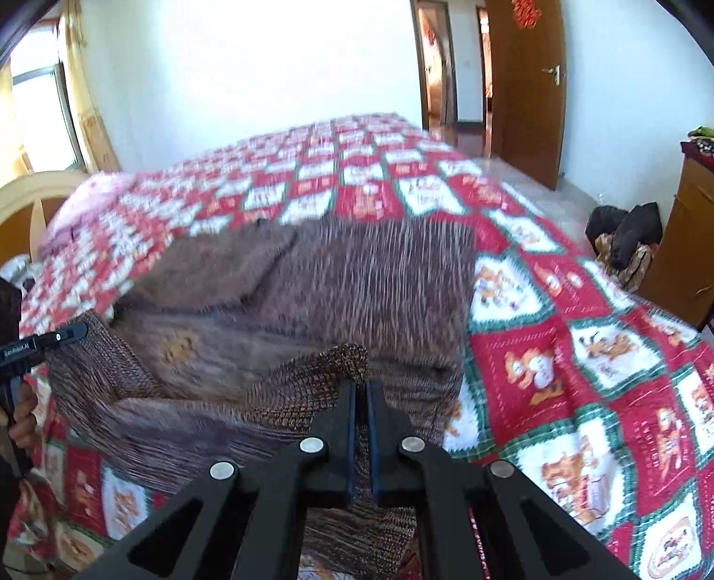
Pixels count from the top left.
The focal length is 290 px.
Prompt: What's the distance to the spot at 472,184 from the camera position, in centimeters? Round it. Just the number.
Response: 43

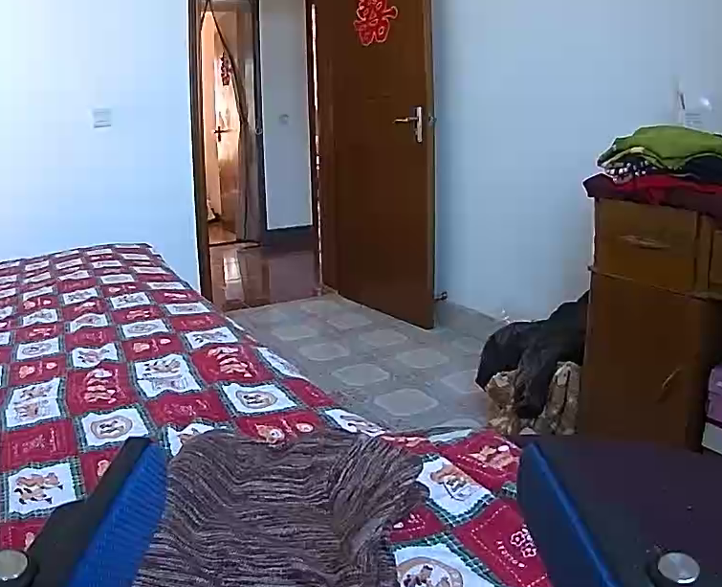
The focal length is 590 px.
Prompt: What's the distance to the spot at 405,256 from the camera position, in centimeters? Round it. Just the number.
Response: 276

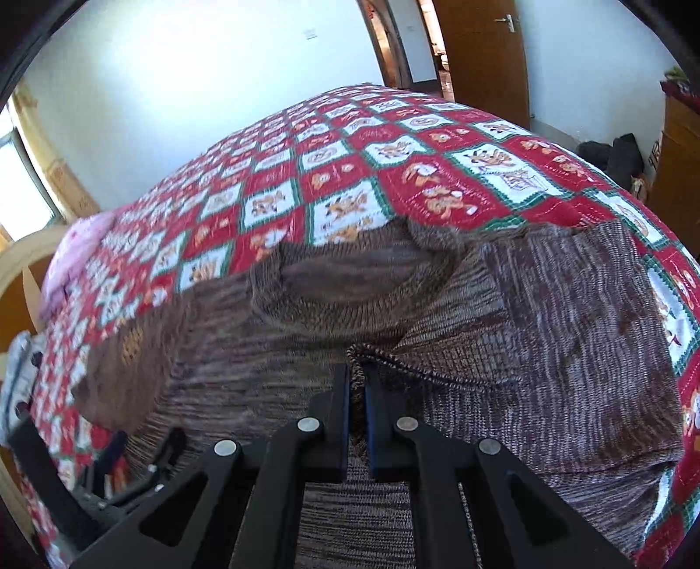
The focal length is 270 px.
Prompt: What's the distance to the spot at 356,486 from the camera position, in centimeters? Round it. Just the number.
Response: 11

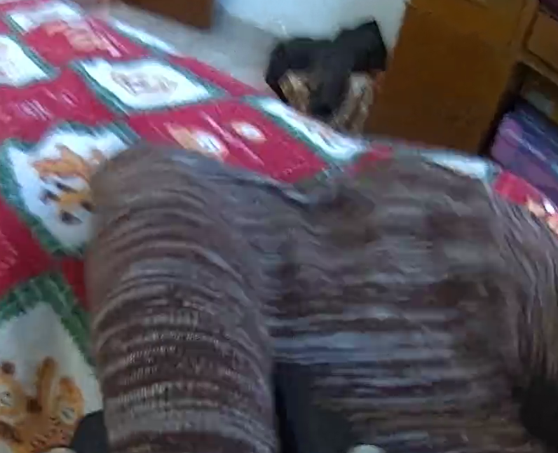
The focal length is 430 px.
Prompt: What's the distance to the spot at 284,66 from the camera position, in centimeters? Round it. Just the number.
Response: 149

